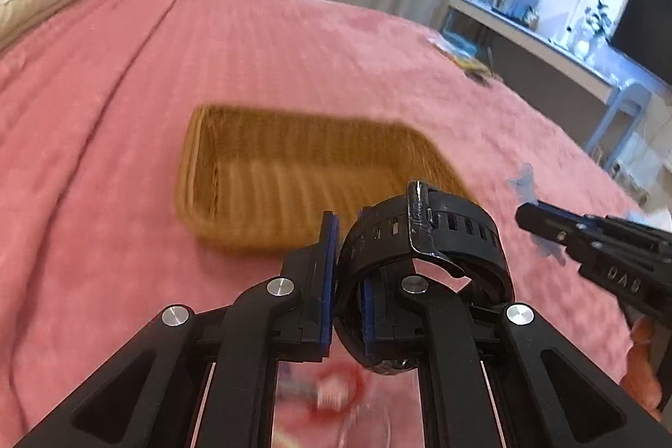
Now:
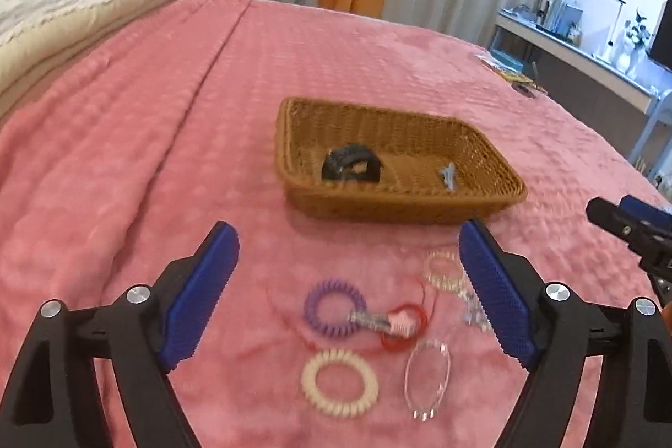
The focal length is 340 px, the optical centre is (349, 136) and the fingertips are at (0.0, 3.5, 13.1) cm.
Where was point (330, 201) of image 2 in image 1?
[243, 238]
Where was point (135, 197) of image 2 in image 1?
[33, 240]
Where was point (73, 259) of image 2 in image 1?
out of view
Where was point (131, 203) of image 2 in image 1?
[29, 248]
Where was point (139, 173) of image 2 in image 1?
[37, 209]
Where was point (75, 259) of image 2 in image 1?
out of view
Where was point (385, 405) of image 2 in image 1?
out of view
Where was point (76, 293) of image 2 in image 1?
out of view
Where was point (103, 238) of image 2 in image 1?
[4, 294]
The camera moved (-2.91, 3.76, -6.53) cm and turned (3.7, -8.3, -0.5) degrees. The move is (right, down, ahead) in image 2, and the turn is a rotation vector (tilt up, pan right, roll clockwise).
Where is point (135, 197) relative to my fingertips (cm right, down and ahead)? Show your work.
Same point in image 1: (33, 240)
Lens distortion: too large to triangulate
Depth by eye ≈ 26.8 cm
Right of the camera ≈ -20.0 cm
Down from the camera ≈ 5.7 cm
Offset = (right, down, depth) − fingertips = (-20.0, 5.7, 26.8) − (0.0, 3.5, 13.1) = (-20.0, 2.2, 13.7) cm
Would the fingertips close on that exact spot? no
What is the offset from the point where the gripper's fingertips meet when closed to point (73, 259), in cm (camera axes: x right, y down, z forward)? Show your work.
Same point in image 1: out of view, so can't triangulate
Depth by eye ≈ 17.7 cm
Right of the camera ≈ -20.5 cm
Down from the camera ≈ 9.1 cm
Offset = (right, down, depth) − fingertips = (-20.5, 9.1, 17.7) − (0.0, 3.5, 13.1) = (-20.5, 5.6, 4.6) cm
Would the fingertips close on that exact spot? no
